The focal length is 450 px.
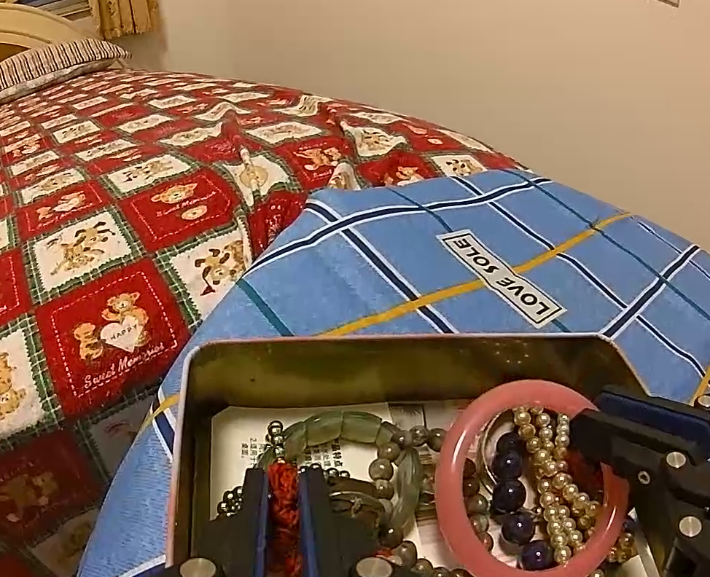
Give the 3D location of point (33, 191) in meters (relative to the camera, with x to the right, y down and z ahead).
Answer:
(-0.350, -0.126, 0.403)

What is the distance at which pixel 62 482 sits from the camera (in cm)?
23.2

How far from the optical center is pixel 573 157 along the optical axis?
4.072ft

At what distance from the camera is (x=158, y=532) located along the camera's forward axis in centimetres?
13.6

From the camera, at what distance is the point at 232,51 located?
214.4 centimetres

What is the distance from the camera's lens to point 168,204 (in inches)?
14.03

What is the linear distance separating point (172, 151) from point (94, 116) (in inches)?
17.65

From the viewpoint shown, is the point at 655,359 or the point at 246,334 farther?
the point at 655,359

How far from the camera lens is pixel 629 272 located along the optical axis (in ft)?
1.082

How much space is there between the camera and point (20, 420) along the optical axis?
19.7cm

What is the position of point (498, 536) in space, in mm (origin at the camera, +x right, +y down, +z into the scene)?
(61, 94, 152)

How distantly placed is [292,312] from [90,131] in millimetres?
630

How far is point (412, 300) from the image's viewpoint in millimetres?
261

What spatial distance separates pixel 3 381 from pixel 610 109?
4.719 ft

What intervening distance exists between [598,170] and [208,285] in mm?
1295

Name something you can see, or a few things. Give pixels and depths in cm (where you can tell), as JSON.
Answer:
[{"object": "red cord", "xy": [283, 506]}, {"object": "pink bangle", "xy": [530, 484]}, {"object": "blue cloth", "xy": [420, 295], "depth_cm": 26.6}, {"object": "tin", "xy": [194, 448]}]

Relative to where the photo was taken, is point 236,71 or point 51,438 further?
point 236,71

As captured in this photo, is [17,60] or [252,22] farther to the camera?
[252,22]
